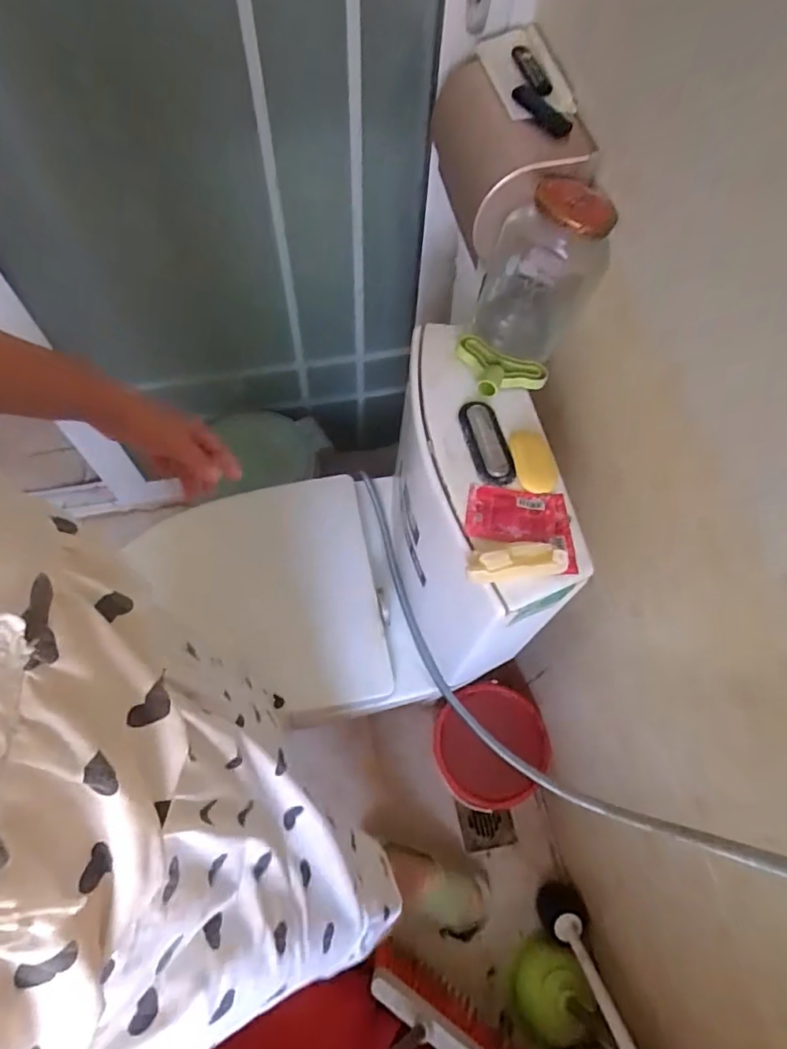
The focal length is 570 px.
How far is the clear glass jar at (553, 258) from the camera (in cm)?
62.1
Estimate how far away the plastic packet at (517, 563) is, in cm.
54.4
